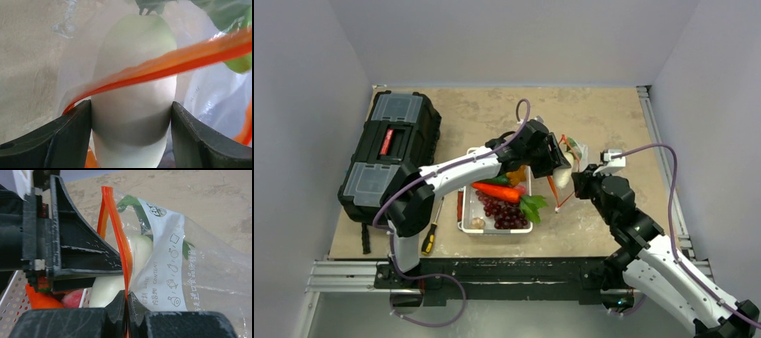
In camera coordinates, the white toy radish at column 133, row 113 has a depth of 121 mm.
